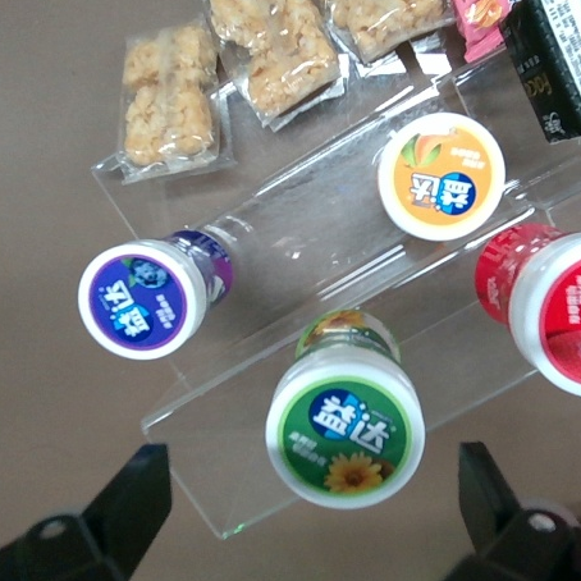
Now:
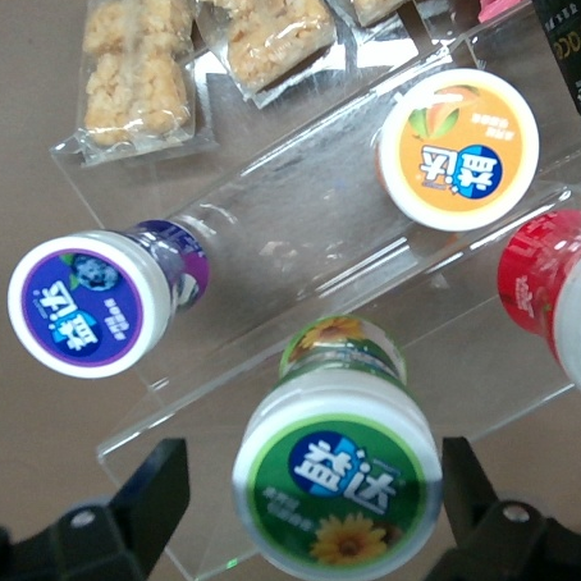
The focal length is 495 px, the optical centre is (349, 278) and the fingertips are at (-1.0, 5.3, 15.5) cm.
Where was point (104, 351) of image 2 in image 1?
[154, 337]
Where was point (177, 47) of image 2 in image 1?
[204, 81]
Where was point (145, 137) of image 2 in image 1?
[176, 158]
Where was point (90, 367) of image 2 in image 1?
[142, 351]
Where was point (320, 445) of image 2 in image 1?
[333, 399]
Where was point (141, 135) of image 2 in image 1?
[173, 156]
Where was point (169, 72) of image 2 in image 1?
[198, 102]
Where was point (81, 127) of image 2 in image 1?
[121, 150]
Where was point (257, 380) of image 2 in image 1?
[276, 364]
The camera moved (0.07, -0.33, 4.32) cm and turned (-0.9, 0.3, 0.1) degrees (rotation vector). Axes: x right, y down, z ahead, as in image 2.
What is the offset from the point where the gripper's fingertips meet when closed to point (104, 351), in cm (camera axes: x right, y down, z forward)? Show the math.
Match in image 1: (154, 337)
Lens distortion: small
Without the rotation = (154, 337) rotated by (0.9, -0.3, -0.1) degrees = (151, 330)
Disparity in x = 151 - 104 = 47 px
Pixels from centre = 151 - 349 = -198 px
Depth = (focal length × move right - pixels from centre × move ahead) / disparity = (495 × 0.07 - (-198) × 4.32) / 47 = (34.65 - (-855.36)) / 47 = 890.01 / 47 = 18.9 cm
Right of the camera = (x - centre x) × depth / focal length = (104 - 349) × 18.9 / 495 = -9.4 cm
Down from the camera = (y - centre y) × depth / focal length = (351 - 278) × 18.9 / 495 = 2.8 cm
Offset = (right, down, depth) - fingertips = (-9.4, 2.8, 18.9) - (-1.0, 5.3, 15.5) = (-8.4, -2.5, 3.4) cm
Between the fingers? no
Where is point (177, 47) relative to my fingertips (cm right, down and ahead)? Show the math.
Match in image 1: (204, 81)
Lens distortion: small
Without the rotation = (204, 81) rotated by (0.9, -0.3, -0.1) degrees = (200, 72)
Disparity in y = 72 - 47 = 25 px
Pixels from centre = 72 - 278 = -206 px
Depth = (focal length × move down - pixels from centre × move ahead) / disparity = (495 × (-0.33) - (-206) × 4.32) / 25 = (-163.35 - (-889.92)) / 25 = 726.57 / 25 = 29.1 cm
Right of the camera ≈ -10.3 cm
Down from the camera ≈ -13.7 cm
Offset = (right, down, depth) - fingertips = (-10.3, -13.7, 29.1) - (-1.0, 5.3, 15.5) = (-9.3, -19.0, 13.6) cm
Between the fingers? no
